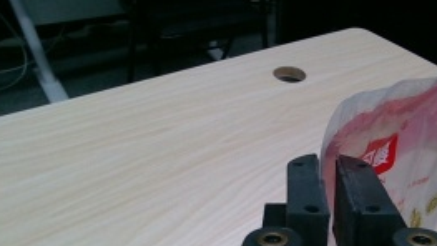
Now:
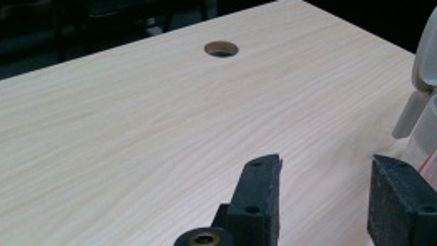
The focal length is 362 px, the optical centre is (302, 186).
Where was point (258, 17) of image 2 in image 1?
[325, 45]
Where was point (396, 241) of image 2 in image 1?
on the gripper
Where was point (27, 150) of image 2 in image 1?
[110, 159]
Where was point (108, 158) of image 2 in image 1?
[182, 173]
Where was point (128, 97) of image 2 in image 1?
[202, 115]
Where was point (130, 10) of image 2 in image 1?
[198, 33]
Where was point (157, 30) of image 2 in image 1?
[218, 52]
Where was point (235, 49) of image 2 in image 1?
[302, 74]
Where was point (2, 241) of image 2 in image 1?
[84, 245]
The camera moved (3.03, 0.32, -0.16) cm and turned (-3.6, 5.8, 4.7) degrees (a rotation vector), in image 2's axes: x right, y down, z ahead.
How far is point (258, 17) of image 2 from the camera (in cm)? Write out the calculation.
Match in image 1: (325, 45)
Lens distortion: small
With the camera's turn undone = (325, 45) rotated by (3.6, -5.8, -4.7) degrees = (276, 18)
Shift in x = 276 - 258 = 18 px
Pixels from centre = 276 - 302 = -26 px
Depth = (focal length * move right - pixels from centre * move ahead) / shift = (362 * 3.03 - (-26) * (-0.16)) / 18 = (1096.86 - 4.16) / 18 = 1092.7 / 18 = 60.7 cm
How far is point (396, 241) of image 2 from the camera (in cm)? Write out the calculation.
Match in image 1: it moves with the camera, so can't triangulate
Estimated depth: about 8.6 cm
